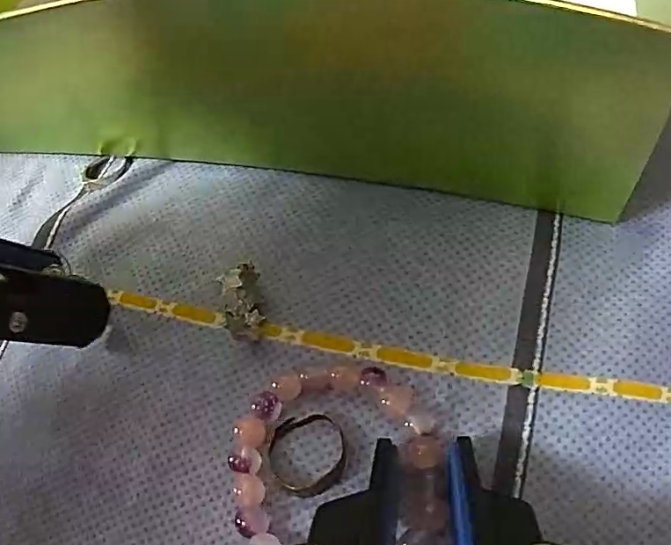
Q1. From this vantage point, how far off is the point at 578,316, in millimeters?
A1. The point at 578,316 sits about 135 mm away.

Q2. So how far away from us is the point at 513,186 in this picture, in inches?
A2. Maybe 5.9 in.

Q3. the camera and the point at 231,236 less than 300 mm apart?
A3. Yes

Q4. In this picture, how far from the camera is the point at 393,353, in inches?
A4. The depth is 5.5 in.

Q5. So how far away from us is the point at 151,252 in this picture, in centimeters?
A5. About 16.8 cm.

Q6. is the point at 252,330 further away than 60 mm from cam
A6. Yes

